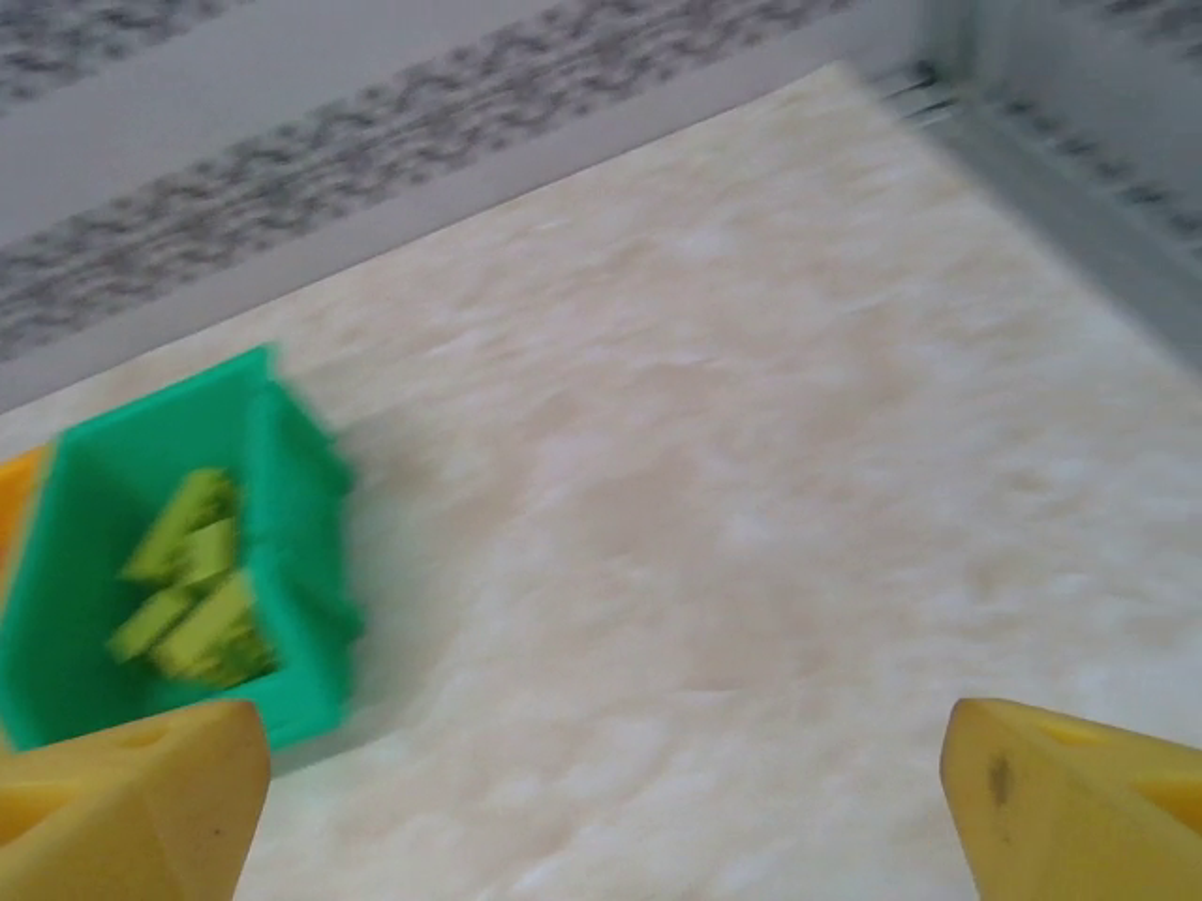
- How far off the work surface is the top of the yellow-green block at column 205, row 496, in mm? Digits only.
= 36
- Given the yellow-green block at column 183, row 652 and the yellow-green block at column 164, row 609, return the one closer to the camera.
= yellow-green block at column 183, row 652
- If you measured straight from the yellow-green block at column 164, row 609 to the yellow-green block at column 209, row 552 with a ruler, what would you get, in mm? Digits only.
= 31
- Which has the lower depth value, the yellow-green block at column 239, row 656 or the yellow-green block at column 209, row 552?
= yellow-green block at column 239, row 656
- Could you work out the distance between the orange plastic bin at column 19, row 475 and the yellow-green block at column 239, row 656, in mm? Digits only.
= 170
